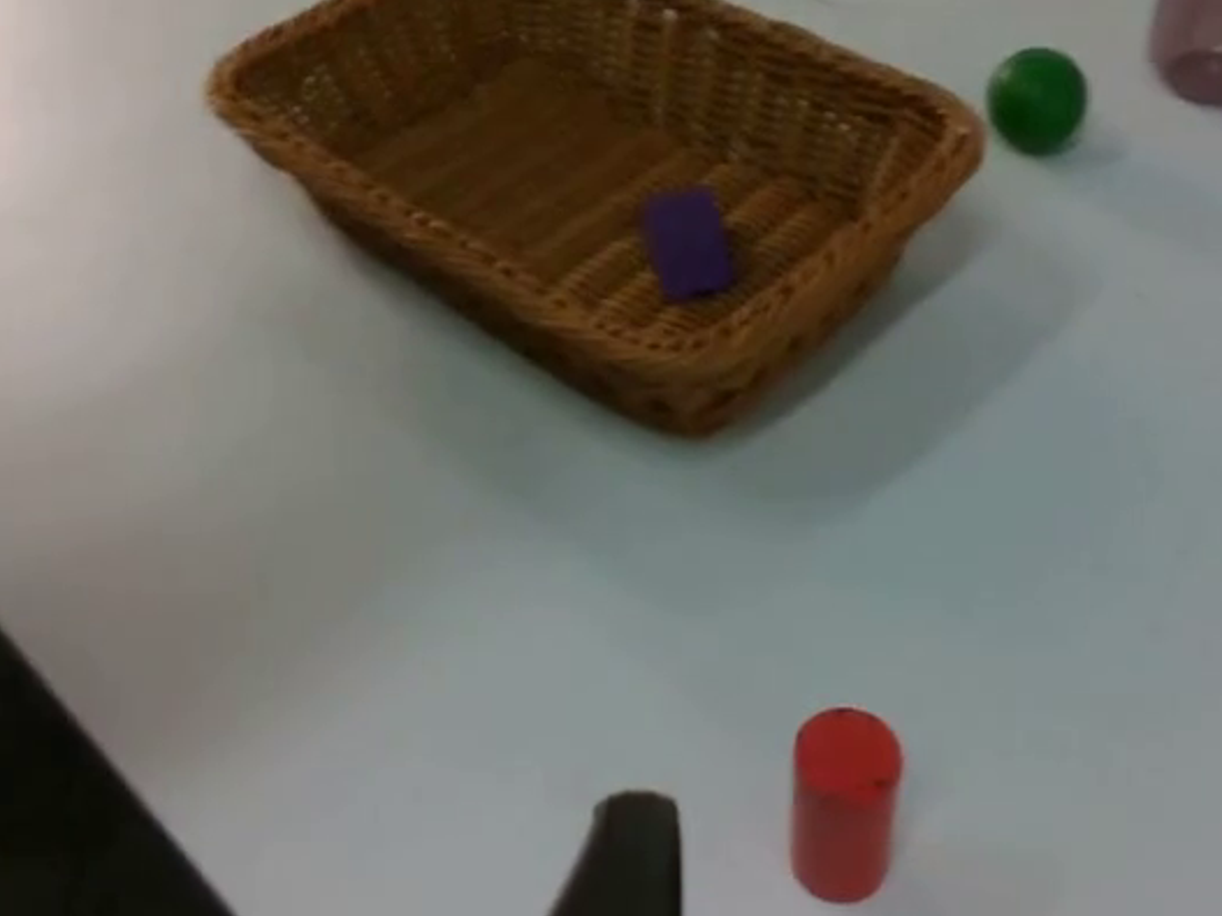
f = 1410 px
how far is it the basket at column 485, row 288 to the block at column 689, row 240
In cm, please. Approx. 10.2 centimeters.
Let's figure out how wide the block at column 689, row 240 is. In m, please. Approx. 0.032 meters.
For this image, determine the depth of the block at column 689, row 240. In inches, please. Approx. 22.6 inches.
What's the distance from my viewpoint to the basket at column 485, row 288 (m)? Approx. 0.513 meters.
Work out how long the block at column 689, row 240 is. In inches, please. Approx. 1.9 inches.
